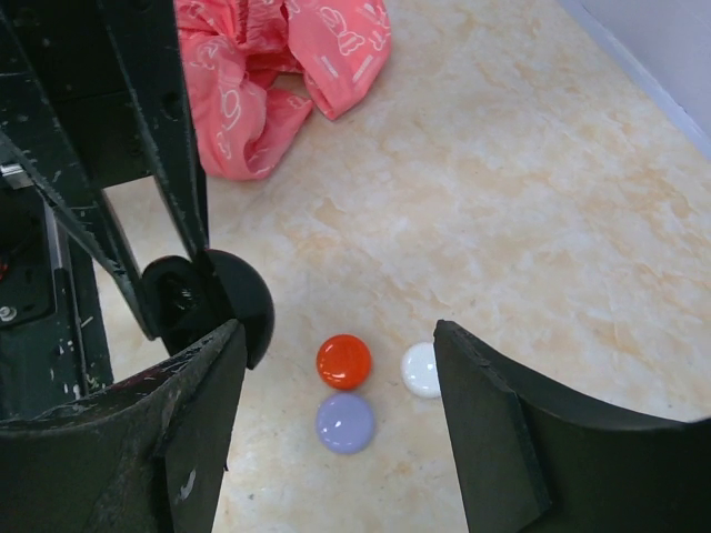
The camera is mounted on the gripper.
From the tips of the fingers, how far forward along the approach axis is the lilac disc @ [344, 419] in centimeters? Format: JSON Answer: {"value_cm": 5.6}
